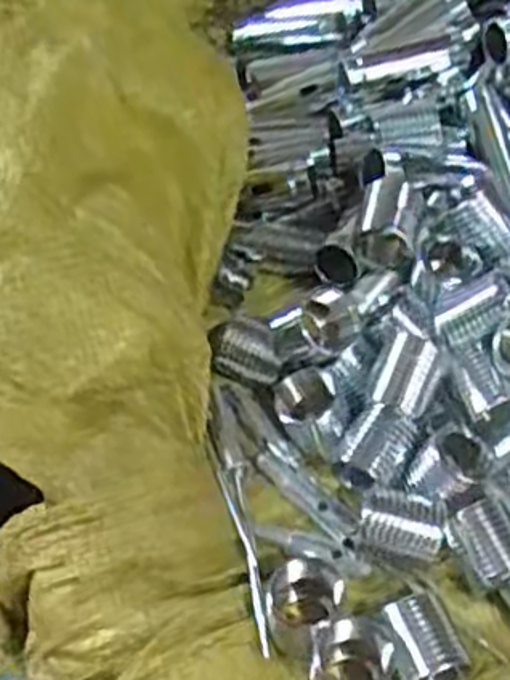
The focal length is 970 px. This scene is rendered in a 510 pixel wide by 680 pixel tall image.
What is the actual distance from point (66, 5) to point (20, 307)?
13.4cm

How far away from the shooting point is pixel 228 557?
1.268ft

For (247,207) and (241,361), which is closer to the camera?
(241,361)

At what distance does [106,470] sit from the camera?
39.0cm

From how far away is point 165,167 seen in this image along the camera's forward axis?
0.443 m

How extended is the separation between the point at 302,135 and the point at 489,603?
0.286 metres

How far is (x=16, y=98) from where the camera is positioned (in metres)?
0.413

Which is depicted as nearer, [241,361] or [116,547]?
[116,547]

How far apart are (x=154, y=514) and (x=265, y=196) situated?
0.618 ft

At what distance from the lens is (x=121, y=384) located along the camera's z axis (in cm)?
40.1

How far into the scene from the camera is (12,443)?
0.389 meters

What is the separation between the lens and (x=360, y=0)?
61.5 cm

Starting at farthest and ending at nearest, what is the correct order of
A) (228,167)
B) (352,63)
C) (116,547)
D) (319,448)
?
1. (352,63)
2. (228,167)
3. (319,448)
4. (116,547)

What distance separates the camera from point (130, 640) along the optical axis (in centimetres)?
36.8

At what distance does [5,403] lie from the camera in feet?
1.274

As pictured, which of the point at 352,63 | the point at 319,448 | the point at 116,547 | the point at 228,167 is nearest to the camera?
the point at 116,547

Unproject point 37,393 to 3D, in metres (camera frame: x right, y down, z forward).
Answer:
(-0.085, 0.022, 0.390)

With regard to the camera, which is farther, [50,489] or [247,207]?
[247,207]

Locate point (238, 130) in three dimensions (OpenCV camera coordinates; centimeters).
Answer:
(-0.7, -9.4, 45.4)

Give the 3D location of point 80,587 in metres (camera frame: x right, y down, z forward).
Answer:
(-0.067, 0.096, 0.374)

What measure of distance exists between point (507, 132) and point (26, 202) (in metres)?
0.278

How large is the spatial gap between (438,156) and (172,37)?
0.494ft

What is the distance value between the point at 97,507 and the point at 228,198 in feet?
0.530
